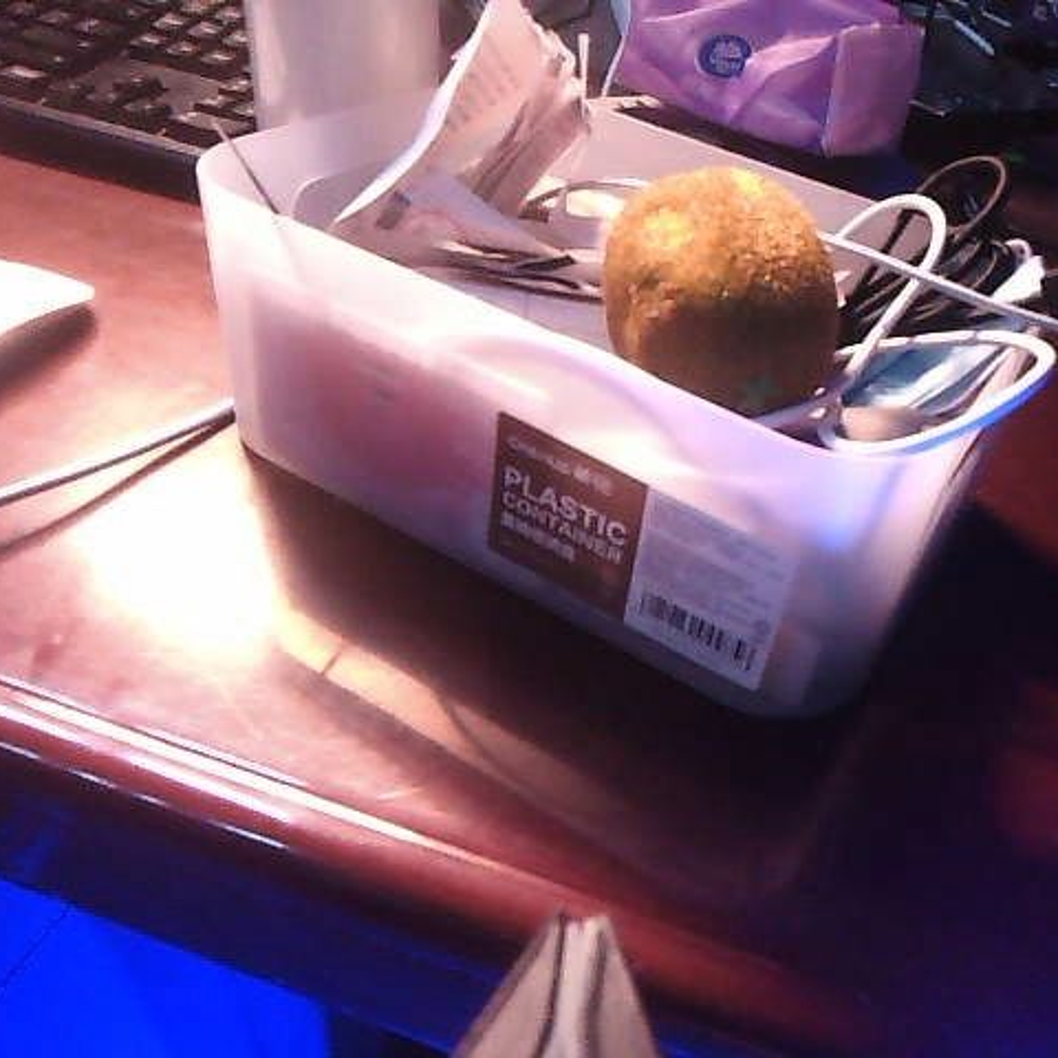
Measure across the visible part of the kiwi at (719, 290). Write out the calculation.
True size ≈ 5.8 cm
Edges: (605, 290), (836, 290)
Size in pixels = 836 − 605 = 231 px
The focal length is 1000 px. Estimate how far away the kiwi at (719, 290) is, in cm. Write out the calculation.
Distance from the camera = focal length × true size ÷ size in pixels = 1000 × 5.8 ÷ 231 = 25.1 cm
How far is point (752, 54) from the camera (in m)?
0.523
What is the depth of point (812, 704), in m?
0.258
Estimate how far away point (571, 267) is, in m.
0.287
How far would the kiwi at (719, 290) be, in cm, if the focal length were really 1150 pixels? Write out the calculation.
Distance from the camera = focal length × true size ÷ size in pixels = 1150 × 5.8 ÷ 231 = 28.9 cm
